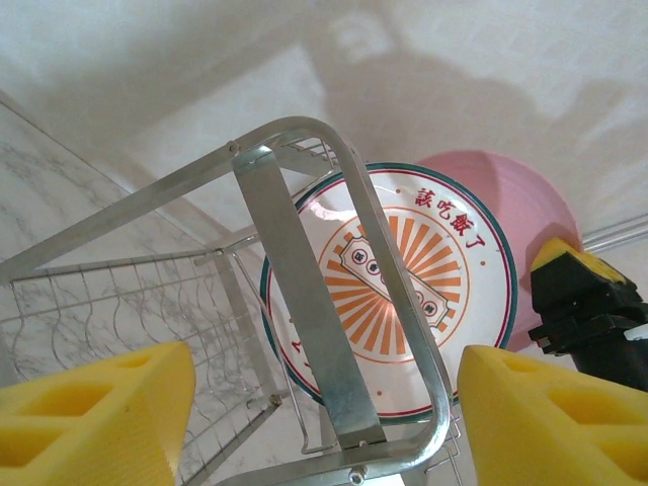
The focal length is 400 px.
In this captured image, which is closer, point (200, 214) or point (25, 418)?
point (25, 418)

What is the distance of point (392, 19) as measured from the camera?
1.424 ft

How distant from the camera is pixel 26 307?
39.3 cm

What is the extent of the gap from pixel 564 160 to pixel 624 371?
44.7 cm

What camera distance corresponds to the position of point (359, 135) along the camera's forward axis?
1.834ft

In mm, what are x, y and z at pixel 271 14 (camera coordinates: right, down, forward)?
(-55, -244, 424)

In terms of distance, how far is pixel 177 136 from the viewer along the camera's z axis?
54.2 centimetres

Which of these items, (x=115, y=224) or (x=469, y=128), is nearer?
(x=115, y=224)

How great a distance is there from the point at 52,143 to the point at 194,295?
28.9cm

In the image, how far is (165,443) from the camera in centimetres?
8.1

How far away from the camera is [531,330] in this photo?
323mm

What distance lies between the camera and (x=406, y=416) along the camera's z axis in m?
0.276

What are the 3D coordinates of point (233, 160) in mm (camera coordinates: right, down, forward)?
(-52, -47, 231)

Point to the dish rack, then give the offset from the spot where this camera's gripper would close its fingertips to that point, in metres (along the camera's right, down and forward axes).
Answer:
(304, 293), offset (-0.012, 0.002, 0.145)

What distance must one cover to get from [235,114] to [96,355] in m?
0.336

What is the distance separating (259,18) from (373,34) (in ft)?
0.418

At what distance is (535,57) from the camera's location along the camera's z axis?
47.9cm

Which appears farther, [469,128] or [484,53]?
[469,128]
